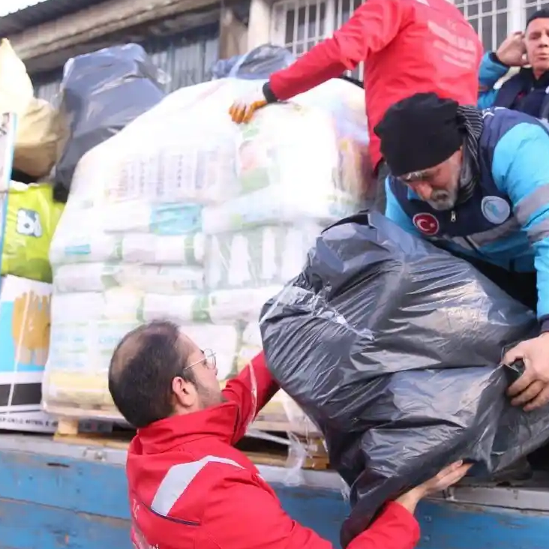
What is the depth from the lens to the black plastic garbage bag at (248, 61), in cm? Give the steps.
Edge pixels: (212, 79), (292, 51)
Real span across the line of sight ~ 34.3 cm
Apparent span = sqrt((292 - 212)**2 + (79 - 51)**2) = 85 px
Focal length ~ 750 px
Depth = focal length * real span / apparent span = 750 * 34.3 / 85 = 302.6 cm
